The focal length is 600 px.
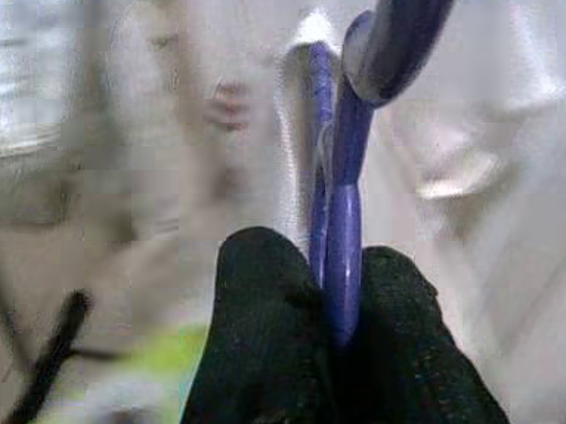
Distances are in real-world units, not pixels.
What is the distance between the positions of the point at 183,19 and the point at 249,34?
63 millimetres

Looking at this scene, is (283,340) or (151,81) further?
(151,81)

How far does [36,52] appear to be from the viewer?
39.5 cm

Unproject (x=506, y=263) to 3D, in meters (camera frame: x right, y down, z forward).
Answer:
(0.189, 0.044, 0.512)

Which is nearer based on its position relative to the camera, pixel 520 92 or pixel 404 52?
pixel 404 52

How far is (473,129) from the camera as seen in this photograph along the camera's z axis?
1.417 ft

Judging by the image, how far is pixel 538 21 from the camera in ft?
1.312

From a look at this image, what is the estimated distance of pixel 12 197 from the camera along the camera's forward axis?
18.87 inches

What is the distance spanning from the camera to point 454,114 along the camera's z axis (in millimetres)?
414

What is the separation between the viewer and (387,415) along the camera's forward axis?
6.4 centimetres

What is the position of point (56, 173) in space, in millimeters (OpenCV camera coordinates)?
(-187, -32, 488)

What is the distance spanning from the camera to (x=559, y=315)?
1.663 ft

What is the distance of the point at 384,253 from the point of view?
0.085m

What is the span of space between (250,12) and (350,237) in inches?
16.45

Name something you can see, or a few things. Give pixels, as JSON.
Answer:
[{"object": "purple hanger", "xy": [390, 25]}]

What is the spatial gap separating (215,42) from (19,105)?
6.35 inches

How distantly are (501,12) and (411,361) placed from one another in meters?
0.402
